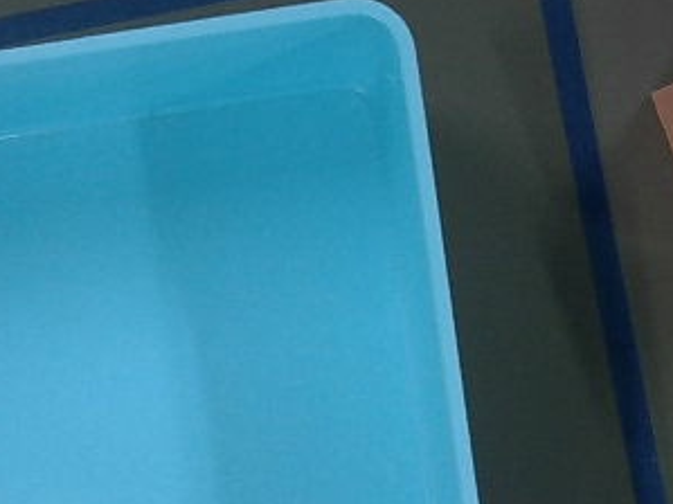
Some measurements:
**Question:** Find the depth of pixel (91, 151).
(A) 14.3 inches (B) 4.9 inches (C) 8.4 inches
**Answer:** A

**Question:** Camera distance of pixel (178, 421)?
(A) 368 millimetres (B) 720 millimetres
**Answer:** A

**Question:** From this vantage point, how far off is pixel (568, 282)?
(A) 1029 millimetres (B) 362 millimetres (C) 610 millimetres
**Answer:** B

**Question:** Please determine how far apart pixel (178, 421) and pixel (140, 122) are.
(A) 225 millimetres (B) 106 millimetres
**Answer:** B

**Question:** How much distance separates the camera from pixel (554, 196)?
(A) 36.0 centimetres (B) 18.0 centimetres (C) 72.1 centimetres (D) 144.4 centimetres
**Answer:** A

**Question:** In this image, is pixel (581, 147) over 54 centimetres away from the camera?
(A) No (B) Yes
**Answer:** A

